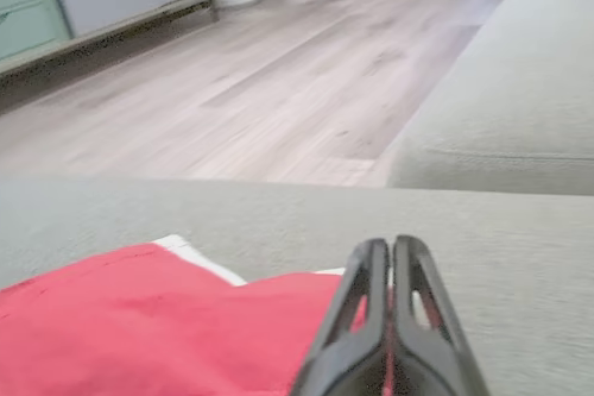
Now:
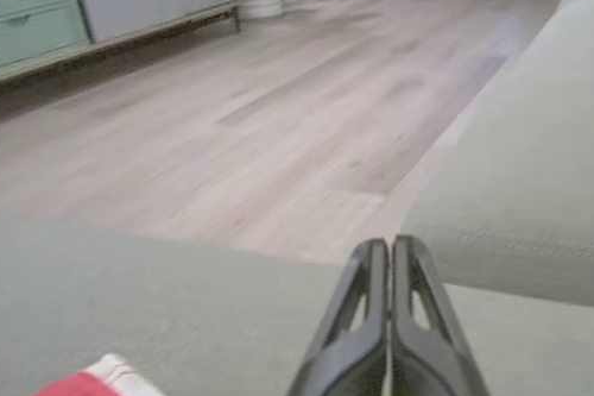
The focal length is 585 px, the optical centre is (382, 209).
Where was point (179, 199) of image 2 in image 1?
[174, 177]
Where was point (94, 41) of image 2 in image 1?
[74, 35]
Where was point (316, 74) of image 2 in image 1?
[297, 54]
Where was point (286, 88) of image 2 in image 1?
[269, 69]
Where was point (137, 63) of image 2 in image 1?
[118, 57]
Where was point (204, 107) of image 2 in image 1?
[190, 92]
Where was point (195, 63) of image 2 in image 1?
[176, 53]
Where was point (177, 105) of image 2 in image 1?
[163, 92]
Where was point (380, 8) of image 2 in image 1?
out of view
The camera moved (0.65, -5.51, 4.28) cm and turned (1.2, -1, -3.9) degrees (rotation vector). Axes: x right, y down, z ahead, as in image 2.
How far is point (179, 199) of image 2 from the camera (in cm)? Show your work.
Match in image 1: (174, 177)
Lens distortion: small
Corrected for the turn = (174, 177) rotated by (-1.2, 1, 3.9) degrees = (188, 176)
Disparity in y = 176 − 199 = -23 px
Pixels from centre = 176 − 209 = -33 px
Depth = (focal length × move down − pixels from centre × move ahead) / disparity = (585 × (-5.51) − (-33) × 4.28) / (-23) = (-3223.35 − (-141.24)) / (-23) = -3082.11 / (-23) = 134.0 cm
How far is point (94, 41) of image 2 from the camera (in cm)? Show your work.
Match in image 1: (74, 35)
Lens distortion: small
Corrected for the turn = (74, 35) rotated by (-1.2, 1, 3.9) degrees = (101, 30)
Disparity in y = 30 − 41 = -11 px
Pixels from centre = 30 − 209 = -179 px
Depth = (focal length × move down − pixels from centre × move ahead) / disparity = (585 × (-5.51) − (-179) × 4.28) / (-11) = (-3223.35 − (-766.12)) / (-11) = -2457.23 / (-11) = 223.4 cm
